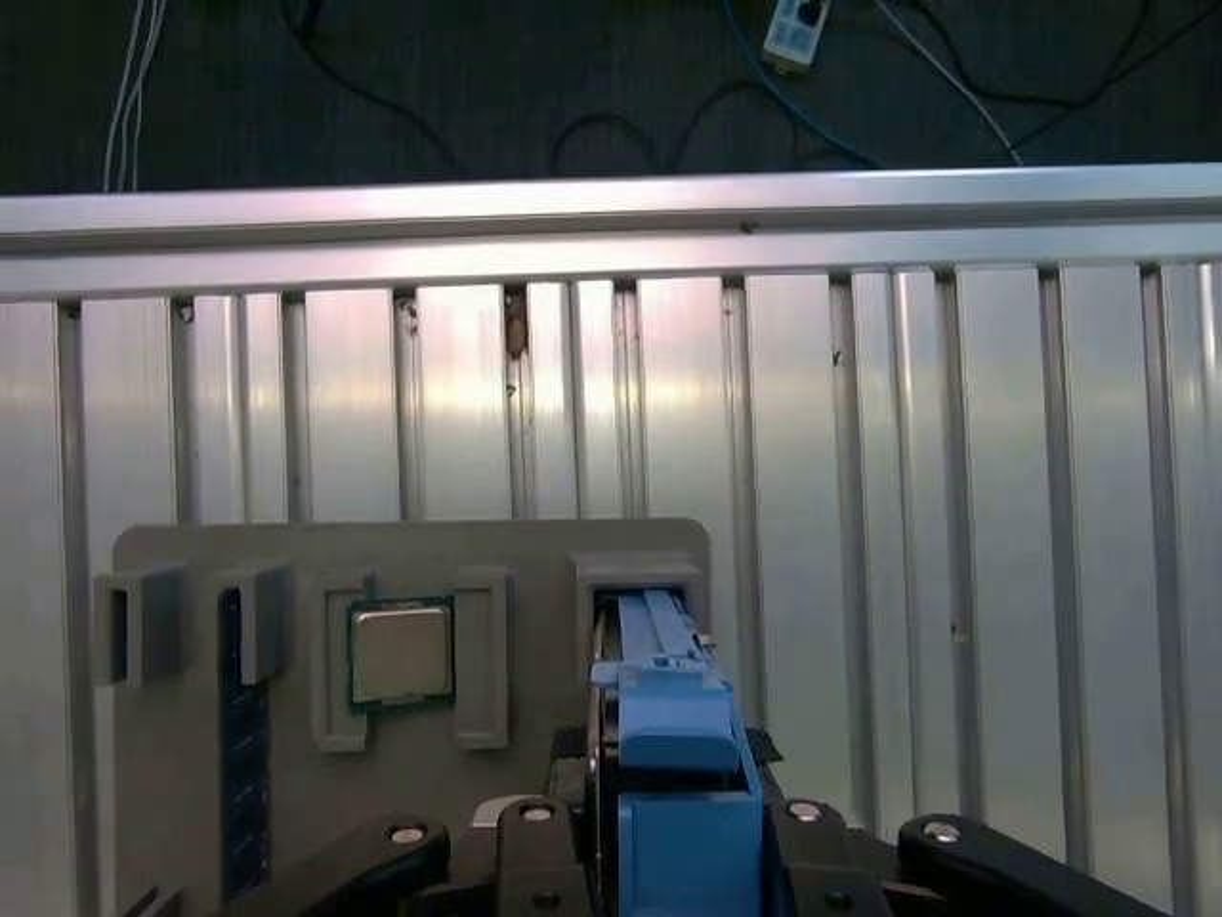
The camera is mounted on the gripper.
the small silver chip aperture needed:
3.2 cm.
